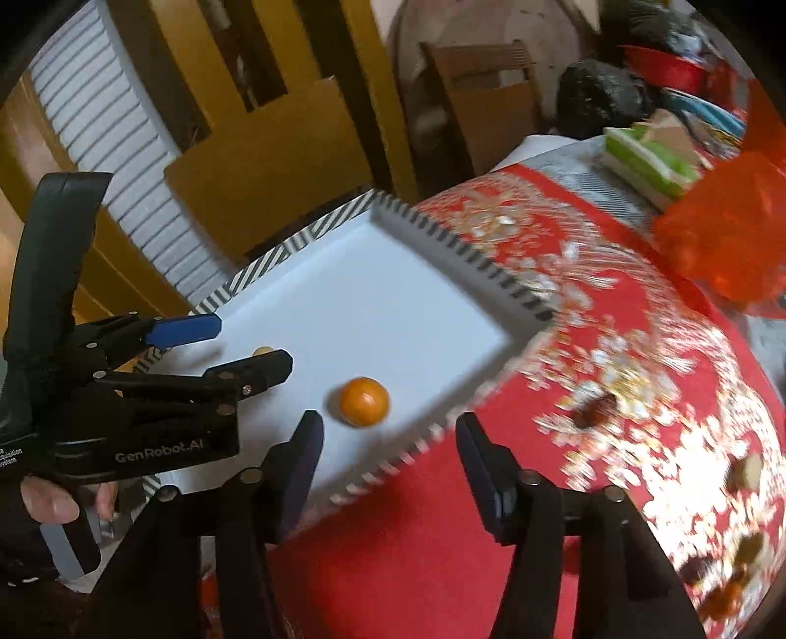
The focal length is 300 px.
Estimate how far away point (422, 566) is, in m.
0.143
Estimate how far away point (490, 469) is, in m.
0.082
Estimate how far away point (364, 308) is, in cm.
25.0
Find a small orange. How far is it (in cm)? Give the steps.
Location: (365, 401)
Edge pixels: (339, 402), (389, 402)
Size in pixels = 389 − 339 = 50 px
Physical size ≈ 3.0 cm
Distance from the camera = focal length × physical size / size in pixels = 300 × 3.0 / 50 = 18.0 cm
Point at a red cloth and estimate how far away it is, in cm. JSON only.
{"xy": [442, 540], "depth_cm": 15.0}
